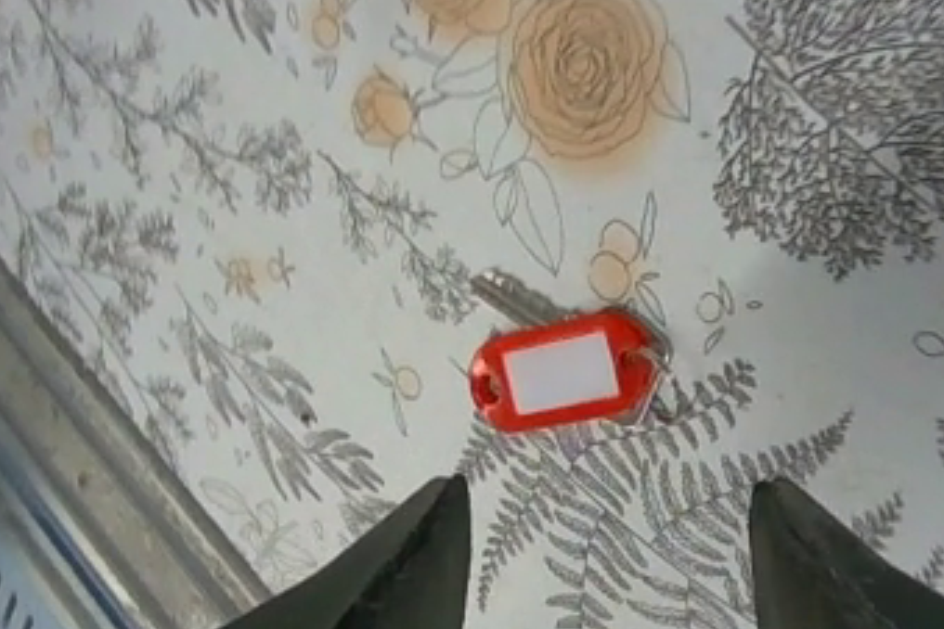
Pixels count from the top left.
the red-tagged key at <586, 368> real width ... 21 millimetres.
the red-tagged key at <586, 368> camera depth ... 236 millimetres.
